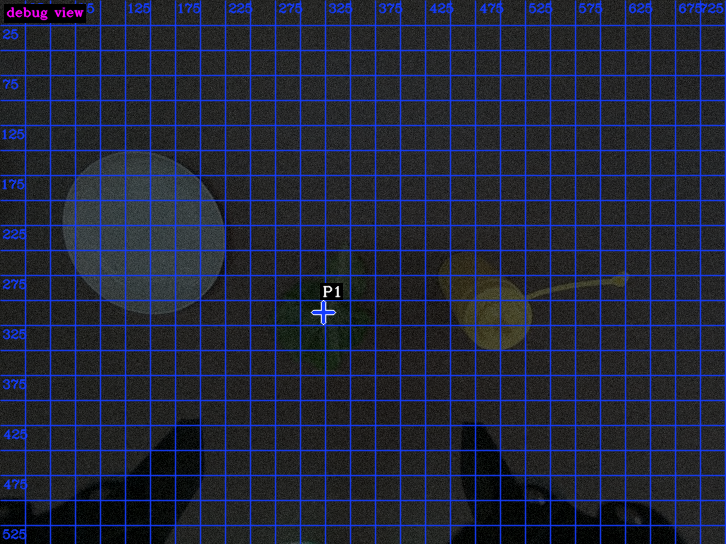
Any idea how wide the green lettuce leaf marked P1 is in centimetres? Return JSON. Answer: {"value_cm": 14.1}
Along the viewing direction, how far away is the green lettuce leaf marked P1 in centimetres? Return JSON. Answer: {"value_cm": 55.0}
